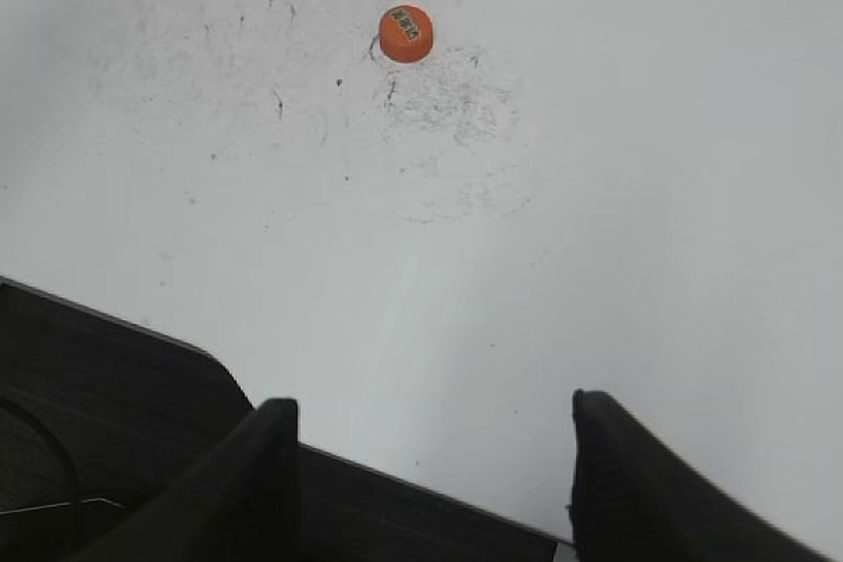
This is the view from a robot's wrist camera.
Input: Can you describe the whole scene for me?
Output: The view looks down on a pale, scuffed surface with a small round orange cap near the top. Two dark gripper fingers reach in from the bottom edge. A dark area with a thin cable lies beyond the surface's edge at the lower left.
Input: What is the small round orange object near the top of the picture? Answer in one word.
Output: Cap
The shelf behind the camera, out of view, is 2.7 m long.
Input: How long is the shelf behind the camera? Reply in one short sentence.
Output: The shelf is 2.7 m long.
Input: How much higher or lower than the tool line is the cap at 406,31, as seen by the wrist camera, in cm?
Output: 5.6 up
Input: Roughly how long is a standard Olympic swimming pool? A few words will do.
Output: About 50 metres
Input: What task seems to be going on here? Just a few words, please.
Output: Possibly reaching to pick up a cap
